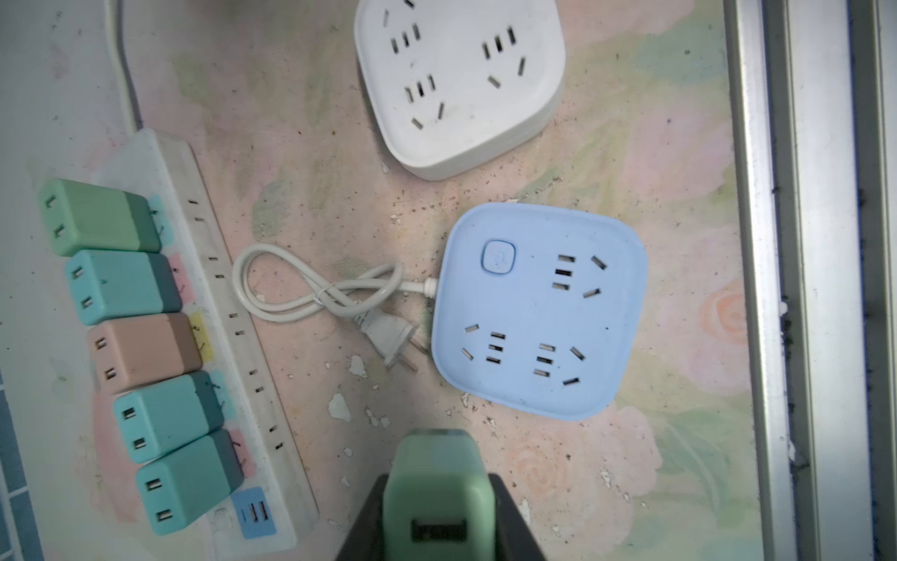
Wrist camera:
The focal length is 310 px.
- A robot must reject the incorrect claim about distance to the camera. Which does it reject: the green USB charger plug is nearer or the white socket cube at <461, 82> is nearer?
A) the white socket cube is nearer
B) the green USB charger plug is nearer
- A)
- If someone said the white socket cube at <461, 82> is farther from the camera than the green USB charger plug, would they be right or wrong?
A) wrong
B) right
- B)
